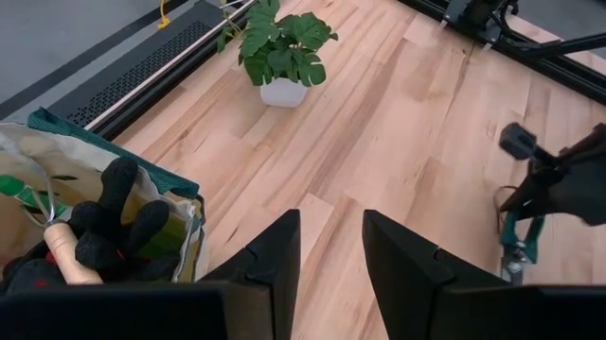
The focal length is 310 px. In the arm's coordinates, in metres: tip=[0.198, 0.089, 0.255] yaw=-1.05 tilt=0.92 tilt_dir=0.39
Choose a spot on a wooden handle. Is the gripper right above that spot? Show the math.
Wooden handle: at (66, 255)
Going straight down, the gripper lands at: (274, 319)
Offset right in the picture ≈ -0.155 m
Offset up in the picture ≈ 0.021 m
Picture right, in the arm's axes = (cos(yaw), sin(yaw)) = (cos(-1.05), sin(-1.05)) = (0.498, -0.867)
Picture up, in the arm's axes = (-sin(yaw), cos(yaw)) = (0.867, 0.498)
Move = offset right × picture right + offset up × picture up = -0.155 × (0.498, -0.867) + 0.021 × (0.867, 0.498) = (-0.059, 0.145) m
New position = tip + move = (0.198, 0.089) + (-0.059, 0.145) = (0.139, 0.234) m
Distance to move = √((-0.059)² + 0.145²) = 0.157 m
Lined up (within 0.02 m)? 0.157 ≥ 0.02, so no
